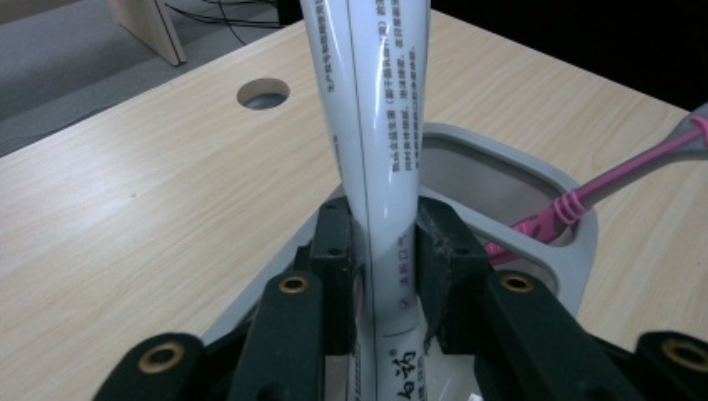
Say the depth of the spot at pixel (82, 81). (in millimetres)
~1422 mm.
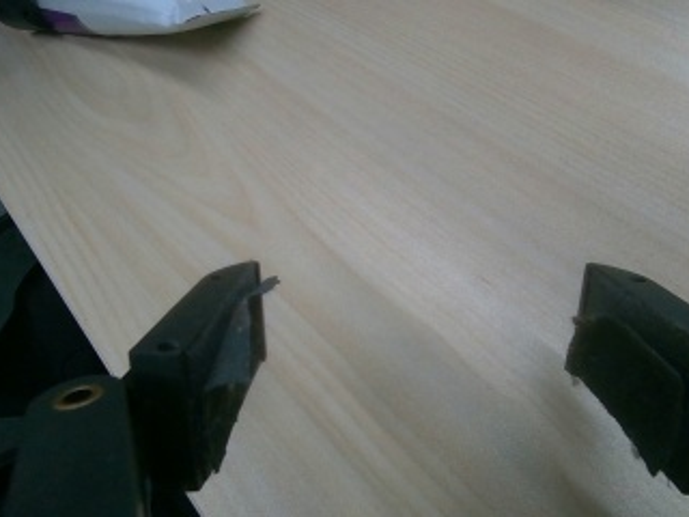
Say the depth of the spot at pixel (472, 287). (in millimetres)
~135 mm.
